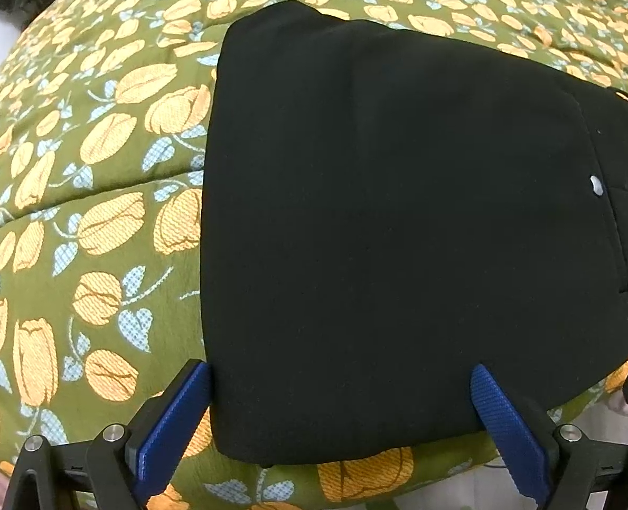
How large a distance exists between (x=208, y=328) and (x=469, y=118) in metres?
0.153

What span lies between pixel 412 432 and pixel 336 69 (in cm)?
16.9

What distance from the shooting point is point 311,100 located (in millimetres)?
144

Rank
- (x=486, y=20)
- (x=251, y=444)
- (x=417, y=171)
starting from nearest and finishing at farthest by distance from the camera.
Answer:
1. (x=251, y=444)
2. (x=417, y=171)
3. (x=486, y=20)

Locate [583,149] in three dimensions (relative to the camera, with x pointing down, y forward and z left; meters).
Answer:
(-0.064, 0.132, -0.152)

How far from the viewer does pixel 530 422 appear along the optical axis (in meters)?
0.065

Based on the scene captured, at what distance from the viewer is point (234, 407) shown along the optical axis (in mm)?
111

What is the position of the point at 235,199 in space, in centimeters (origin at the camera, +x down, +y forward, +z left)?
(-2.4, 13.6, 3.4)

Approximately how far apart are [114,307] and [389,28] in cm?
21.1

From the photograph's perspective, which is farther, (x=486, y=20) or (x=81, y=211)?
(x=486, y=20)

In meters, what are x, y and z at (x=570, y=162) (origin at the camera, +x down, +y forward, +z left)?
(-0.053, 0.130, -0.136)

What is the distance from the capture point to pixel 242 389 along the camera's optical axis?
0.112 m

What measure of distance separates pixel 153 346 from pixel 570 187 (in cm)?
21.6

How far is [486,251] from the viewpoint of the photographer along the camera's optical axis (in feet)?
0.397

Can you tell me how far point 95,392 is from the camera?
0.388ft

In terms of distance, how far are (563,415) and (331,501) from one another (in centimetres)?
14.1

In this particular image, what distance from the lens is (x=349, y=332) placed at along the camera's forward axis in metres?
0.114

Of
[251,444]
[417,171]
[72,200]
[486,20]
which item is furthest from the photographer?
[486,20]

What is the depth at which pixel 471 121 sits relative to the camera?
0.451ft

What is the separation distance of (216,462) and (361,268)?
4.13 inches

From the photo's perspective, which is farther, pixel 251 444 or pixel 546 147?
pixel 546 147

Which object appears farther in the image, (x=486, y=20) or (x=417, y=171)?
(x=486, y=20)

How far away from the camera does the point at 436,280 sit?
0.389ft
